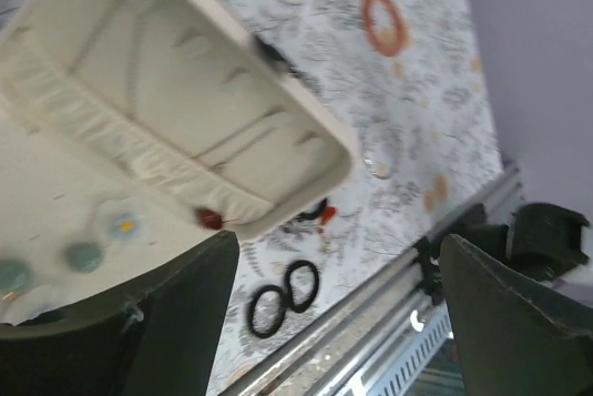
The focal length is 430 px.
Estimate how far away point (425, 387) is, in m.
0.49
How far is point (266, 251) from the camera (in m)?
0.34
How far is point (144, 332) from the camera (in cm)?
8.1
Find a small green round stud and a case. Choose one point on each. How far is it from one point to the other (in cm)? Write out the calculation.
Small green round stud: pixel (83, 255), depth ≈ 20.3 cm
Case: pixel (123, 61), depth ≈ 19.0 cm
Gap in the image plane ≈ 9.2 cm
Depth gap = 20.3 − 19.0 = 1.3 cm
Distance = √(gap in the image plane² + depth gap²) = √(9.2² + 1.3²) = 9.3 cm
